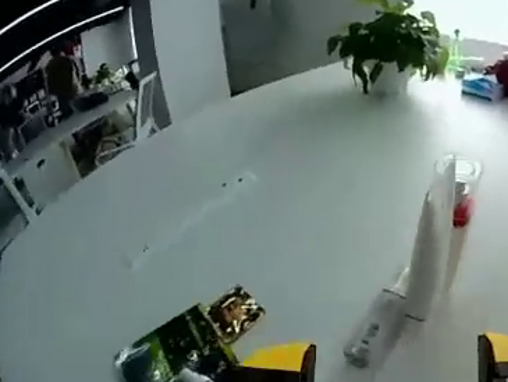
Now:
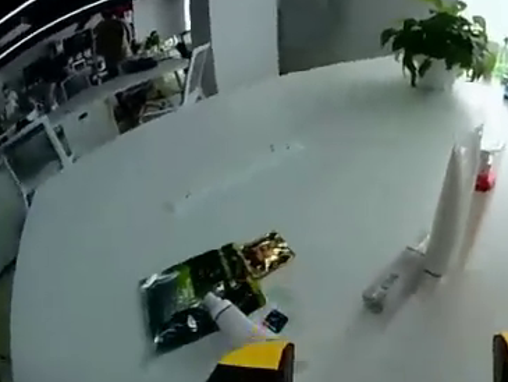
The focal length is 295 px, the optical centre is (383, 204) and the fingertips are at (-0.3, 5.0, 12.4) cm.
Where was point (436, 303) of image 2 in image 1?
[421, 347]
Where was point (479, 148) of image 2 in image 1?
[454, 181]
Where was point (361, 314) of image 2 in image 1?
[344, 371]
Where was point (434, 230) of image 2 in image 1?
[413, 271]
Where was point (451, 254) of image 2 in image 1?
[433, 295]
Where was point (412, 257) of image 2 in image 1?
[391, 300]
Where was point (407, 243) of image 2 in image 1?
[382, 284]
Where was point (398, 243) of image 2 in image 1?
[373, 285]
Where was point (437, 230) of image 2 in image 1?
[416, 270]
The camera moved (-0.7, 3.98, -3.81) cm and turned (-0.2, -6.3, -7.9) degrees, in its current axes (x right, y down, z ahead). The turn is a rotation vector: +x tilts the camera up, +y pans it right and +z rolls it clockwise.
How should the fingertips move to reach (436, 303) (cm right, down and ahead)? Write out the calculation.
In image 1: (421, 347)
Lens distortion: too large to triangulate
Depth by eye ≈ 31.2 cm
Right of the camera ≈ 5.9 cm
Down from the camera ≈ 10.9 cm
From the fingertips = (right, down, depth) − fingertips = (5.9, 10.9, 31.2) − (-0.3, 5.0, 12.4) = (6.2, 5.9, 18.8) cm
Between the fingers? no
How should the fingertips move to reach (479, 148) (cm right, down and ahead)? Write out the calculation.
In image 1: (454, 181)
Lens distortion: small
Corrected for the turn = (454, 181) rotated by (0.2, 6.3, 7.9) degrees = (492, 192)
Parallax in y = 192 − 148 = 44 px
Pixels from centre = 192 − 204 = -12 px
Depth = (focal length × move down − pixels from centre × move ahead) / parallax = (295 × 3.98 − (-12) × (-3.81)) / 44 = (1174.1 − 45.72) / 44 = 1128.38 / 44 = 25.6 cm
Right of the camera ≈ 8.8 cm
Down from the camera ≈ -5.1 cm
From the fingertips = (right, down, depth) − fingertips = (8.8, -5.1, 25.6) − (-0.3, 5.0, 12.4) = (9.1, -10.1, 13.2) cm
Between the fingers? no
